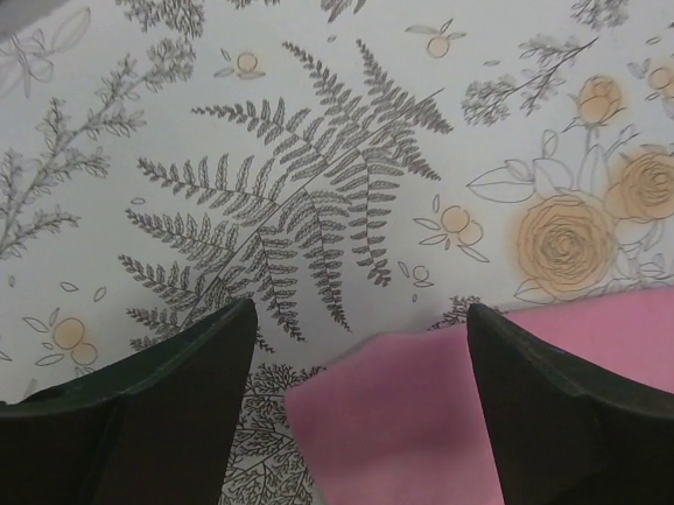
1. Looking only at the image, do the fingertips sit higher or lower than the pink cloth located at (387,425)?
higher
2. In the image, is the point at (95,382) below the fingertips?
yes
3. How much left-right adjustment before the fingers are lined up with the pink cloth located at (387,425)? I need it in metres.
0.011 to the right
